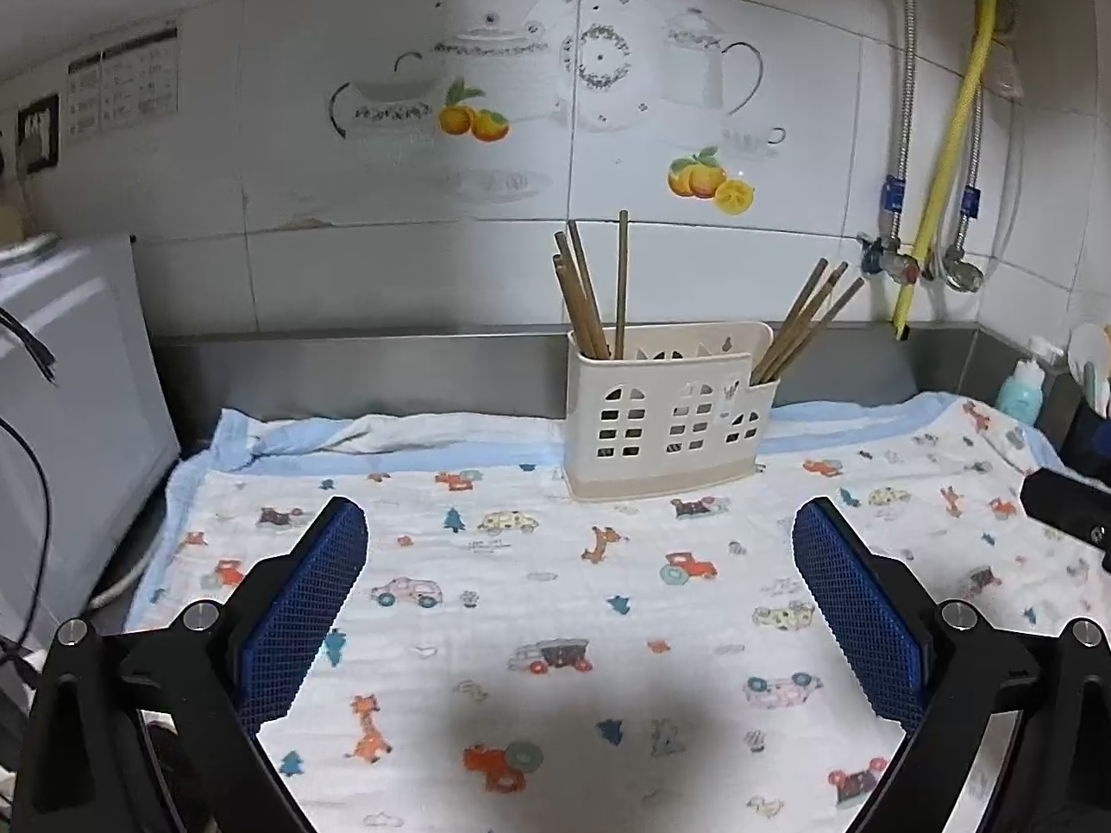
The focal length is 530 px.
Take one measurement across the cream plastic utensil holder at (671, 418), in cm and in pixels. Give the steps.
True span ≈ 15.6 cm
Edges: (665, 325), (673, 493)
Span in pixels = √((673 - 665)² + (493 - 325)²) = 168 px
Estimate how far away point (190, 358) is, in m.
0.458
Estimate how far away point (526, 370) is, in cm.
53.4
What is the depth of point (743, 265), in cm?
56.4
